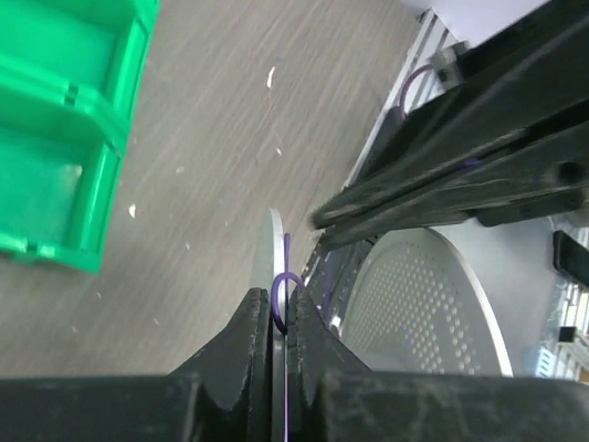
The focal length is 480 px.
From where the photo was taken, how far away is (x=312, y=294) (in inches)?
21.35

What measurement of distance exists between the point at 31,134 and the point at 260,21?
29.6cm

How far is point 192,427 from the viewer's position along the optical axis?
0.117 feet

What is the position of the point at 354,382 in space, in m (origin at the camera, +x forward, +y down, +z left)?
(0.033, 0.011, -0.004)

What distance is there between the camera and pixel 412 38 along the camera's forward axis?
2.412 ft

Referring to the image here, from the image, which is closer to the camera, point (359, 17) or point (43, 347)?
point (43, 347)

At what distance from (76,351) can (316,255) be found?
0.900 ft

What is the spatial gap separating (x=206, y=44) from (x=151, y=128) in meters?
0.12

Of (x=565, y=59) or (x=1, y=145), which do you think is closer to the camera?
(x=565, y=59)

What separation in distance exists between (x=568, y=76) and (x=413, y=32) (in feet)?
2.15

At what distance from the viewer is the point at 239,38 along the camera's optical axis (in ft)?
1.79

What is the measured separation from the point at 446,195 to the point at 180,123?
0.38 metres

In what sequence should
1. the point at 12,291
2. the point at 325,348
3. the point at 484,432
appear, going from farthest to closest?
the point at 12,291
the point at 325,348
the point at 484,432

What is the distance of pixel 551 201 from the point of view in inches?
7.24

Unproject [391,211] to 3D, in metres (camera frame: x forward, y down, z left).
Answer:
(0.160, -0.003, -0.032)

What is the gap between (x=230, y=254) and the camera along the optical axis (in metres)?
0.49

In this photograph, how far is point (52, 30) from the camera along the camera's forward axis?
42.4cm

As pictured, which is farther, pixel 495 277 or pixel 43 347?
pixel 495 277

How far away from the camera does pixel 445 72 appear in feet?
0.67

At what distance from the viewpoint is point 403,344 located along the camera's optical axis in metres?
0.22

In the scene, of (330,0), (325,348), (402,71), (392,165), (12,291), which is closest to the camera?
(325,348)

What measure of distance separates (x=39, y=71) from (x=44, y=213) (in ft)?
0.39

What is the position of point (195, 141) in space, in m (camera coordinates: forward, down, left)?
(0.492, -0.081, 0.103)
